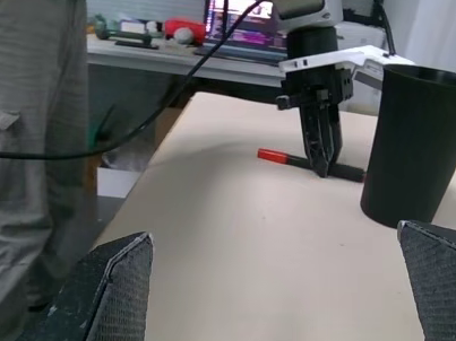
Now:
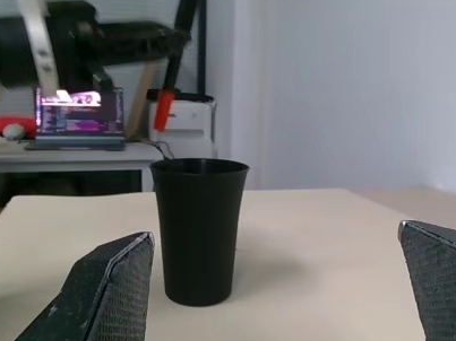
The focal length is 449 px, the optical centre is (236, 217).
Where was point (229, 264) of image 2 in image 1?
[441, 194]
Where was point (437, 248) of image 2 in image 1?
on the gripper
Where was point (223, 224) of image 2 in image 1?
[450, 147]
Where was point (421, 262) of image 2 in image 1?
on the gripper
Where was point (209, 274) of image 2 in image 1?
[418, 200]
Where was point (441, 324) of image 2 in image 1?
on the gripper
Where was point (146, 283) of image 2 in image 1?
on the gripper
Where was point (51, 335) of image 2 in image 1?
on the gripper
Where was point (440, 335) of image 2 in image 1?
on the gripper
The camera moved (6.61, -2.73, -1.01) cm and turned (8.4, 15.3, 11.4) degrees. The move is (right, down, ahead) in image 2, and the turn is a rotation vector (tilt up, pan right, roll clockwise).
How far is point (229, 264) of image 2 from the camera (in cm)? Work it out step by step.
Same point in image 1: (441, 194)
Lens distortion: small
With the camera's turn undone = (441, 194) rotated by (-8.4, -15.3, -11.4) degrees = (308, 234)
Disparity in x = 308 − 229 = 79 px
Pixels from centre = 308 − 236 = 72 px
Depth = (focal length × move right − pixels from centre × move ahead) ÷ disparity = (449 × 6.61 − 72 × (-1.01)) ÷ 79 = (2967.89 − (-72.72)) ÷ 79 = 3040.61 ÷ 79 = 38.5 cm
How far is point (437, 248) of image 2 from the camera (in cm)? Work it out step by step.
Same point in image 1: it moves with the camera, so can't triangulate
Estimated depth ≈ 8.6 cm
